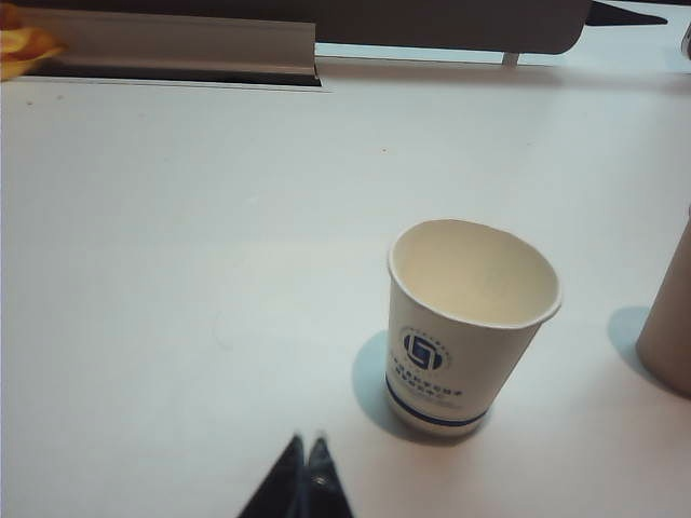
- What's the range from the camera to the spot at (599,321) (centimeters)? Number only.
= 31.4
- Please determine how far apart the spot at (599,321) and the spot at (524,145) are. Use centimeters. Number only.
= 27.6
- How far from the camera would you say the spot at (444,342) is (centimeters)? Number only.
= 19.0
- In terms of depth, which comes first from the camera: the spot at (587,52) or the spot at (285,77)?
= spot at (285,77)
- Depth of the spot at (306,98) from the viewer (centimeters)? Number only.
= 59.4
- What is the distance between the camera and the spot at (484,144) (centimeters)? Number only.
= 52.8
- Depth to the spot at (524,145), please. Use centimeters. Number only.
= 53.4
